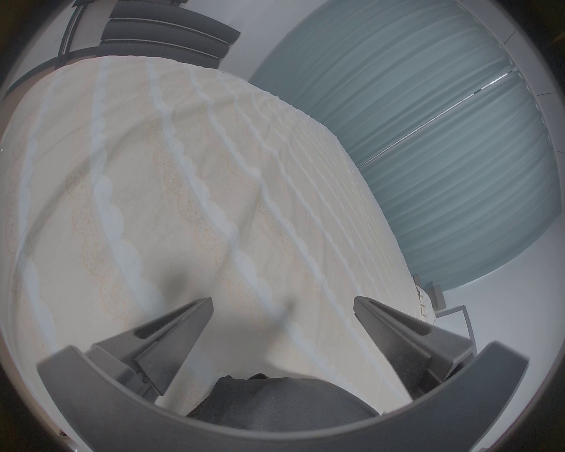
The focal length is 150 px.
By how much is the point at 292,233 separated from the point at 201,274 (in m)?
0.121

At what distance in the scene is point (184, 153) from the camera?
0.436ft

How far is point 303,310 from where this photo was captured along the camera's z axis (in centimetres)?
15.4

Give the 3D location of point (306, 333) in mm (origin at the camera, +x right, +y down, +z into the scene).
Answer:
(26, 115, 142)

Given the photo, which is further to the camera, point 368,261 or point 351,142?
point 351,142

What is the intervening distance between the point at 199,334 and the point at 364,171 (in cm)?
153.8

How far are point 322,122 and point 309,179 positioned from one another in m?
1.376

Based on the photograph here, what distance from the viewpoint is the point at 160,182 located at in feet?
0.346

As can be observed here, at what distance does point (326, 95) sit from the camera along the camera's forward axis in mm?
1149

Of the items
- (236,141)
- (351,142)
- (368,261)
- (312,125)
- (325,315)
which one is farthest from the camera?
(351,142)

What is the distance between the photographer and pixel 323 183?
35.5 centimetres

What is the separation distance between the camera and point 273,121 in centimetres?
32.0

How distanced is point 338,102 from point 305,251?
1.586m

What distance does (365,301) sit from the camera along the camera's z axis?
8.0 centimetres

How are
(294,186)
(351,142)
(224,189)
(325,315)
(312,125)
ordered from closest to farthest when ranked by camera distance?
(224,189), (325,315), (294,186), (312,125), (351,142)

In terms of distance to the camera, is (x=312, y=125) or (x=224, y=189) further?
(x=312, y=125)

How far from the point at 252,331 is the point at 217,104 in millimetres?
310

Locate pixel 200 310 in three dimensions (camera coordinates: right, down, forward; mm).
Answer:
(-48, 49, 76)

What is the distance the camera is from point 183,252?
3.93 inches

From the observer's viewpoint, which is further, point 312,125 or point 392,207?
point 392,207

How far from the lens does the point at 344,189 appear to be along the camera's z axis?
1.527ft

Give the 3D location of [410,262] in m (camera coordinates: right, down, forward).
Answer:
(1.369, 0.381, 1.307)
